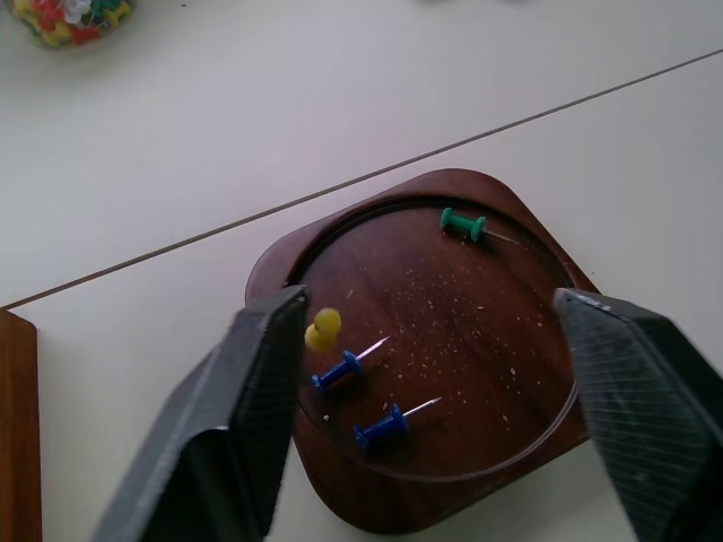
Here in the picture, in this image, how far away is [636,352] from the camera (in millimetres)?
60

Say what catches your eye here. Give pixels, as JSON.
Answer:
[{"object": "yellow pushpin", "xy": [324, 329]}, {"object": "dark brown tray", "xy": [395, 192]}]

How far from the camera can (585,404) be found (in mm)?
75

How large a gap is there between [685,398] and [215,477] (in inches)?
2.17

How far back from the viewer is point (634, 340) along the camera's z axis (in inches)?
2.33

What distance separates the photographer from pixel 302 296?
0.078m

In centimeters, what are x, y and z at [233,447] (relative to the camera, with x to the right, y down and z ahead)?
(-1.4, 2.0, 5.0)

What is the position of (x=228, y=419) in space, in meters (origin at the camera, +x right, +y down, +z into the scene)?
(-0.014, 0.017, 0.050)

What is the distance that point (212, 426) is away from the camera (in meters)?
0.049

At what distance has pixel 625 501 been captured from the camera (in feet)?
0.204

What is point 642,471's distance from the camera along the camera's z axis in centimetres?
5.8

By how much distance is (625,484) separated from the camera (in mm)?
61

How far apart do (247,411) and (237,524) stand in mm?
13
